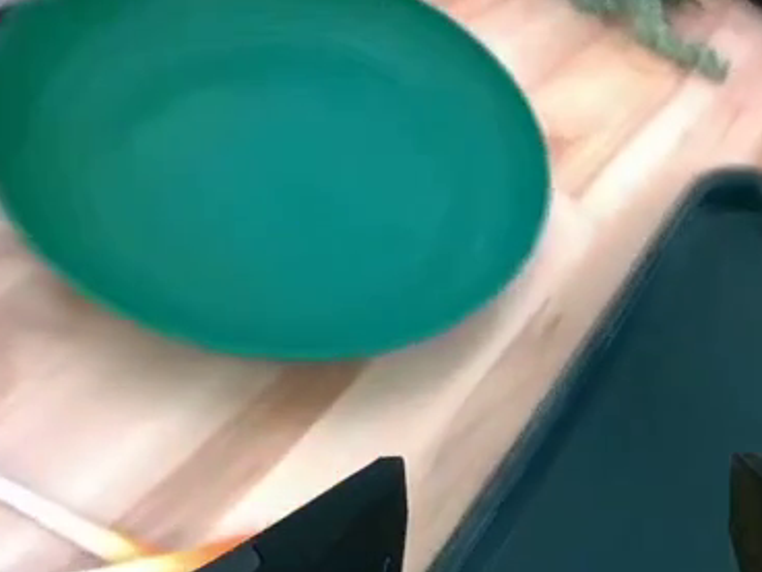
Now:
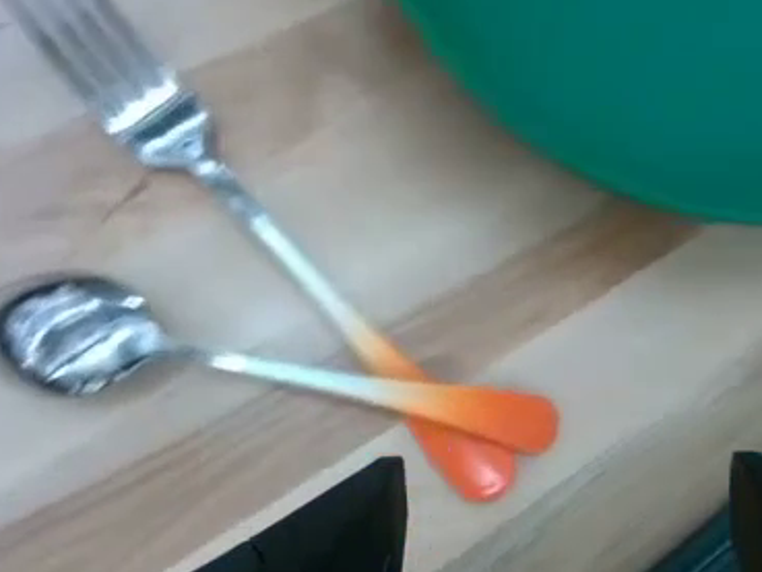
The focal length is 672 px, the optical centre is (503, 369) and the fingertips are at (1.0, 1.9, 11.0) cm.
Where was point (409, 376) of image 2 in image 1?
[146, 555]
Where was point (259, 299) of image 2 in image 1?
out of view
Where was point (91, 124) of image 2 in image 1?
out of view
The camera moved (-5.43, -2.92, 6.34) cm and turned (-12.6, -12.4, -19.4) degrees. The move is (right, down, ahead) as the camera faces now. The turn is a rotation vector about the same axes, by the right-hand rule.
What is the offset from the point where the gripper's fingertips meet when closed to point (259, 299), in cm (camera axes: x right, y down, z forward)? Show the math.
Same point in image 1: out of view, so can't triangulate
Depth ≈ 22.2 cm
Right of the camera = (x - centre x) * depth / focal length = (259 - 503) * 22.2 / 672 = -8.1 cm
Down from the camera = (y - centre y) * depth / focal length = (299 - 369) * 22.2 / 672 = -2.3 cm
Offset = (right, down, depth) - fingertips = (-8.1, -2.3, 22.2) - (1.0, 1.9, 11.0) = (-9.1, -4.2, 11.2) cm
Between the fingers? no
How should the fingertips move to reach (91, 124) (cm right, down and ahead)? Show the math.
Same point in image 1: out of view, so can't triangulate
Depth ≈ 22.2 cm
Right of the camera ≈ -13.8 cm
Down from the camera ≈ -8.2 cm
Offset = (right, down, depth) - fingertips = (-13.8, -8.2, 22.2) - (1.0, 1.9, 11.0) = (-14.8, -10.1, 11.2) cm
Between the fingers? no
